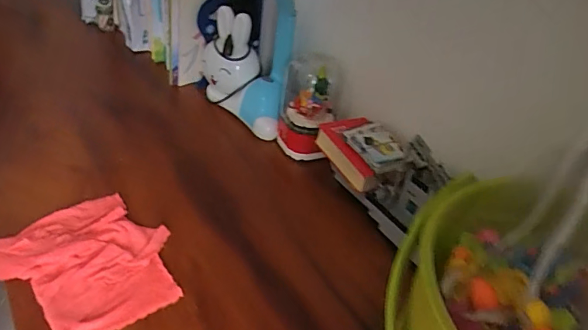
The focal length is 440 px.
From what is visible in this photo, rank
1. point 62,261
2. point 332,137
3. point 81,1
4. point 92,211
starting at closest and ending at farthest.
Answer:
point 62,261
point 92,211
point 332,137
point 81,1

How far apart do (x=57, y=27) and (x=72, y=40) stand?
0.060m

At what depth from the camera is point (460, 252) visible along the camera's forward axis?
344 mm

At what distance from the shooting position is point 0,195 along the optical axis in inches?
27.09

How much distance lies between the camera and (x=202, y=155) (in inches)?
33.08

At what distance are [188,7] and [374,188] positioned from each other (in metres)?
0.547

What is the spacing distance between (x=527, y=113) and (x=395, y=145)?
41.0cm

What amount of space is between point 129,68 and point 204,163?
46.5 cm

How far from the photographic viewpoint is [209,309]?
521mm

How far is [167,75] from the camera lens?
1012 mm

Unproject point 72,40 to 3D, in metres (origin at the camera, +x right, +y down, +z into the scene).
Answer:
(-0.614, -0.345, 1.225)

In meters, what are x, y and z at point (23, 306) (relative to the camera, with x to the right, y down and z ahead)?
(-0.309, 0.162, 0.499)

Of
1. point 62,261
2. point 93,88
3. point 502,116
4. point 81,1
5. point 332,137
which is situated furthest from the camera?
point 81,1

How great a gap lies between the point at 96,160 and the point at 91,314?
17.44 inches

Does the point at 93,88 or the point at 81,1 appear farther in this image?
the point at 81,1

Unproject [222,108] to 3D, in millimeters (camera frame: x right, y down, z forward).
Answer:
(-147, -115, 900)

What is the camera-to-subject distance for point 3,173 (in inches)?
27.93

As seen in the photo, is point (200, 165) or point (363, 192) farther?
point (200, 165)

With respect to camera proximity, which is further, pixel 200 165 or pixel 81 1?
pixel 81 1

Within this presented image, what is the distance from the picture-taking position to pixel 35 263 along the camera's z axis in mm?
530

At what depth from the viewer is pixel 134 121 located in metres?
0.928

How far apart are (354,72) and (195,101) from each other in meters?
0.373

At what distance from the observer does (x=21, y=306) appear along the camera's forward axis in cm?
50.0
